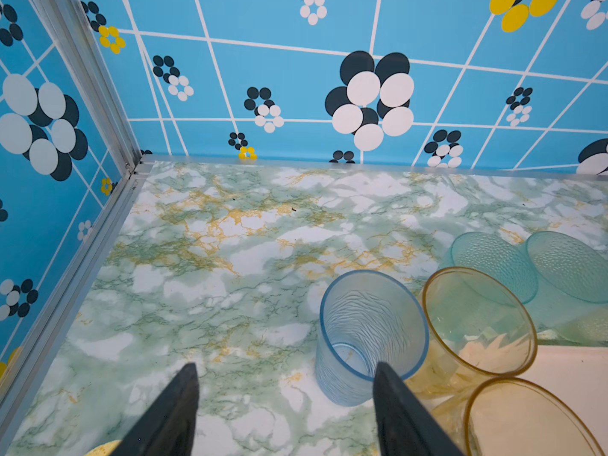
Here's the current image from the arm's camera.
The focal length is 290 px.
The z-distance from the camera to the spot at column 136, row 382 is 31.4 centimetres.
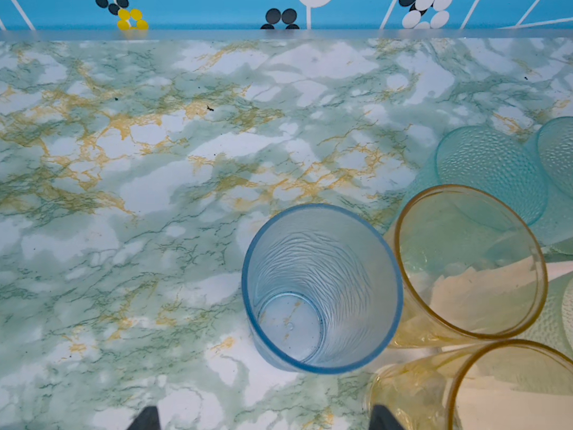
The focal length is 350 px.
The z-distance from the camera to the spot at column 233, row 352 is 29.4 centimetres.
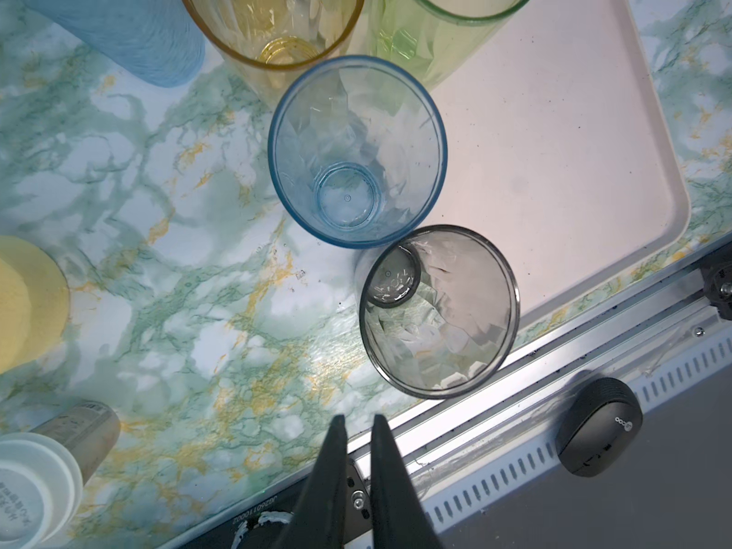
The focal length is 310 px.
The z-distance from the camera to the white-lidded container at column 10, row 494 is 20.2 centimetres.
